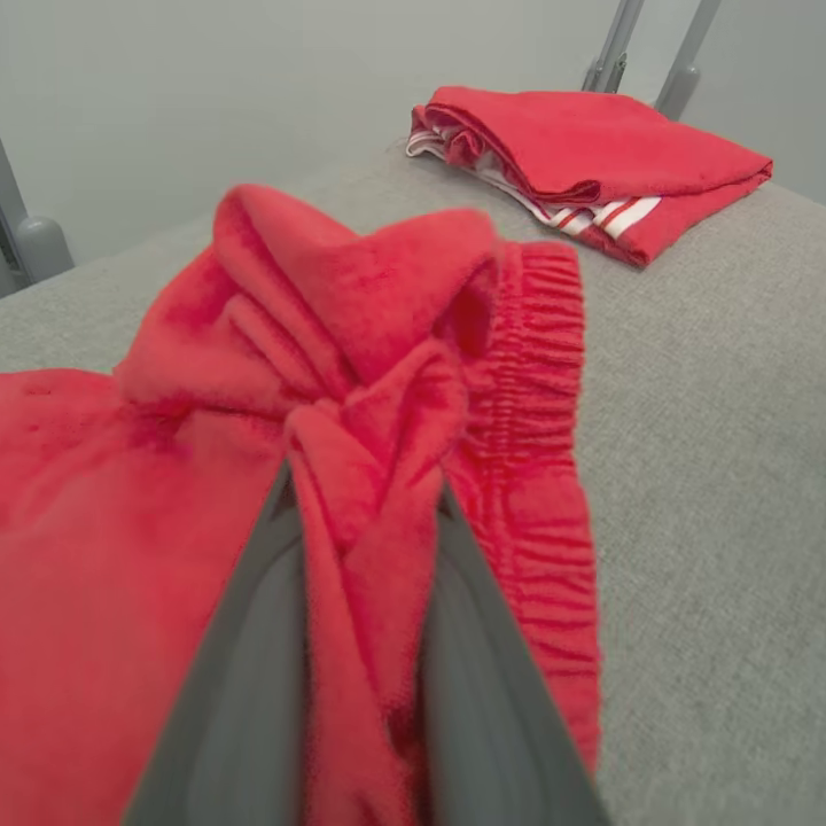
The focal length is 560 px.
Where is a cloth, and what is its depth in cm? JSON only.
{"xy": [618, 176], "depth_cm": 30.4}
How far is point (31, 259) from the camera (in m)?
0.505
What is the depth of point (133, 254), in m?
0.272
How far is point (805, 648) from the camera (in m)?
0.165
